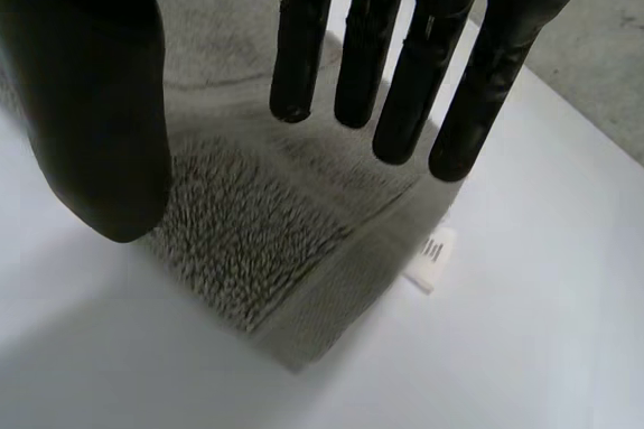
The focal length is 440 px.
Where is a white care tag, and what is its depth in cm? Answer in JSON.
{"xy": [425, 270], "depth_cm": 20.2}
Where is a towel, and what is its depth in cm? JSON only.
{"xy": [266, 220], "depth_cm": 17.3}
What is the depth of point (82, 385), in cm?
11.0
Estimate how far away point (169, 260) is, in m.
0.144
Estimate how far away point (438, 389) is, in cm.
16.5
